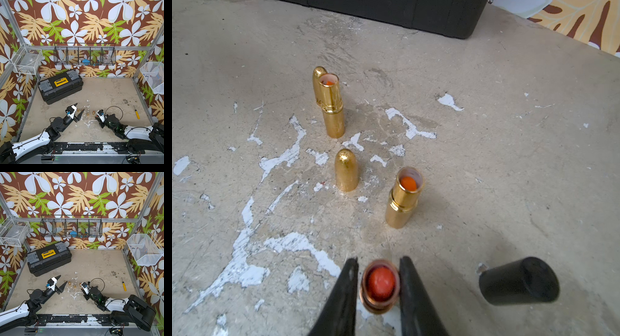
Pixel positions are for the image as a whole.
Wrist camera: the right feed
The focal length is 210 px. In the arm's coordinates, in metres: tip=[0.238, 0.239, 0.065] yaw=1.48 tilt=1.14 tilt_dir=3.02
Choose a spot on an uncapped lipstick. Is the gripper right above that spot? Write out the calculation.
Uncapped lipstick: pixel (379, 283)
Going straight down, the gripper lands at: (377, 268)
Gap right in the image: about 0.000 m
Gap up in the image: about -0.007 m
Image right, in the arm's axes = (cos(yaw), sin(yaw)) = (cos(1.48), sin(1.48)) = (0.091, 0.996)
Image up, in the arm's axes = (-sin(yaw), cos(yaw)) = (-0.996, 0.091)
Move = gap right * image right + gap up * image up = 0.000 * (0.091, 0.996) + (-0.007) * (-0.996, 0.091) = (0.007, -0.001) m
Target = tip + move = (0.238, 0.239) + (0.007, -0.001) = (0.245, 0.238) m
Distance to move = sqrt(0.007^2 + (-0.001)^2) = 0.007 m
Lined up (within 0.02 m)? 0.007 < 0.02, so yes
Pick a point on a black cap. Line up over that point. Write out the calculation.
Black cap: pixel (518, 282)
Going straight down, the gripper lands at: (377, 268)
Gap right in the image: about 0.077 m
Gap up in the image: about -0.001 m
Image right, in the arm's axes = (cos(yaw), sin(yaw)) = (cos(1.48), sin(1.48)) = (0.091, 0.996)
Image up, in the arm's axes = (-sin(yaw), cos(yaw)) = (-0.996, 0.091)
Move = gap right * image right + gap up * image up = 0.077 * (0.091, 0.996) + (-0.001) * (-0.996, 0.091) = (0.008, 0.077) m
Target = tip + move = (0.238, 0.239) + (0.008, 0.077) = (0.246, 0.316) m
Distance to move = sqrt(0.008^2 + 0.077^2) = 0.077 m
Lined up before the move (within 0.02 m)? 0.077 >= 0.02, so no
